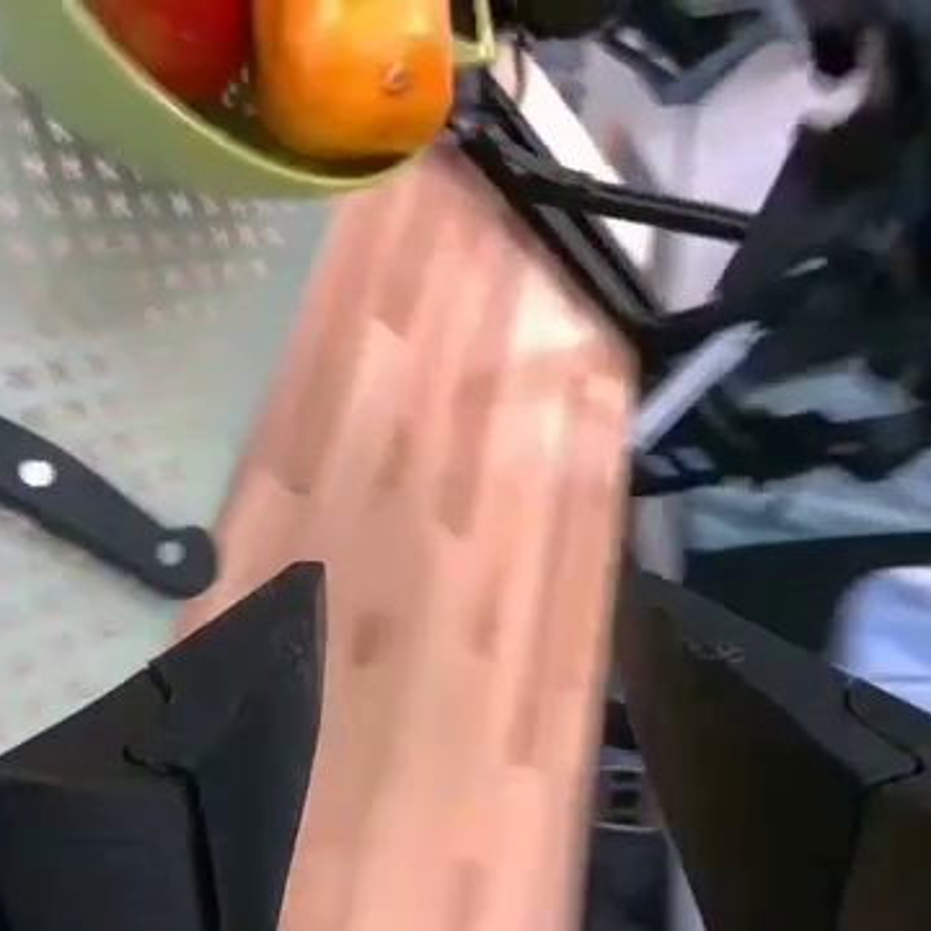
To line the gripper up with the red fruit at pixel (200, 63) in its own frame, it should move 2 inches to the left and 3 inches up.
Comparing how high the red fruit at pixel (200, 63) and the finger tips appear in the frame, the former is higher.
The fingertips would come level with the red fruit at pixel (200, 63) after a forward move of 5 inches.
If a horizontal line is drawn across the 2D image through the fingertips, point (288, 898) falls below it.
